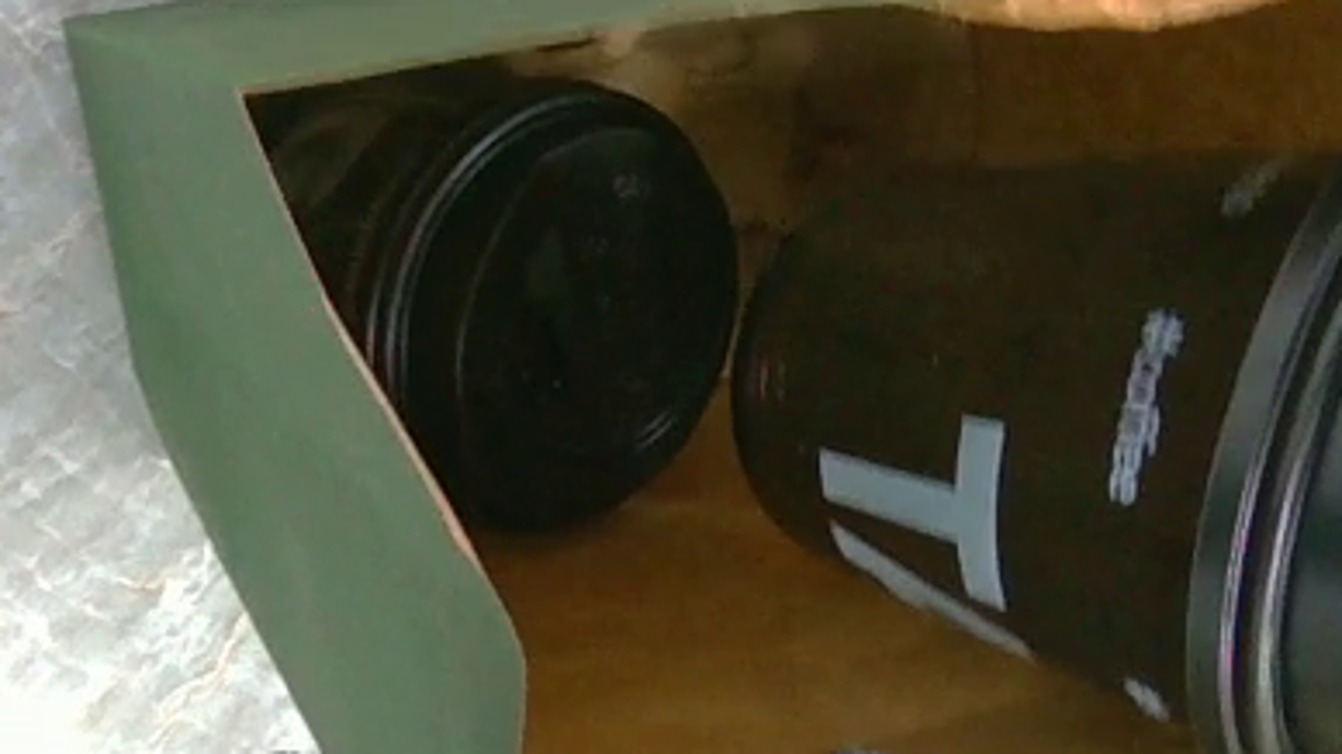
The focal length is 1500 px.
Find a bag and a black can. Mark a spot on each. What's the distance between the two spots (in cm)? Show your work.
Bag: pixel (589, 696), depth ≈ 25.1 cm
Black can: pixel (1160, 392), depth ≈ 17.2 cm
Gap across the image ≈ 7.7 cm
Depth gap = 25.1 − 17.2 = 7.9 cm
Total distance = √(gap across the image² + depth gap²) = √(7.7² + 7.9²) = 11.0 cm
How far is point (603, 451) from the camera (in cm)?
28.9
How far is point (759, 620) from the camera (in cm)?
27.2
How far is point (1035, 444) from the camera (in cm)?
18.6
